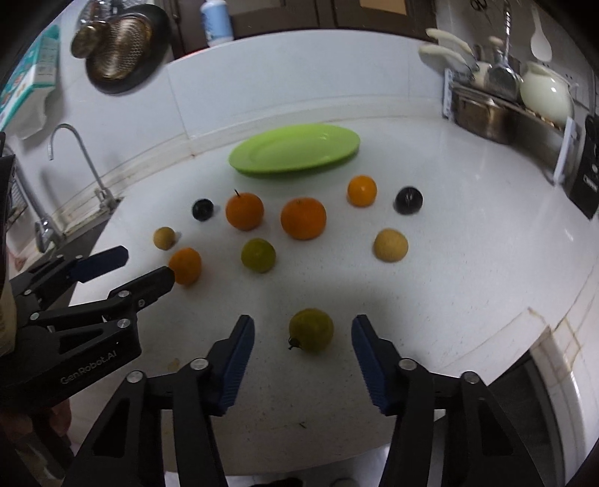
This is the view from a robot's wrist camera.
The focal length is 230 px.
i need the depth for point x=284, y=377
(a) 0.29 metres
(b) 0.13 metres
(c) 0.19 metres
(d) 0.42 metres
b
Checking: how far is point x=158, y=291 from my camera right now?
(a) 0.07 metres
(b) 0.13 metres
b
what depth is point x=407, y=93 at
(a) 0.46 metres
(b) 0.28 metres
a
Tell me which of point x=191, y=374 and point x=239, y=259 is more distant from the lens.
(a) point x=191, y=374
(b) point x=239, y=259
b
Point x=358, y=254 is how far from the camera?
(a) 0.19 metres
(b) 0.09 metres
a
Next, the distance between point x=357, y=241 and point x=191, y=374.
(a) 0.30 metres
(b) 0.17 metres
b
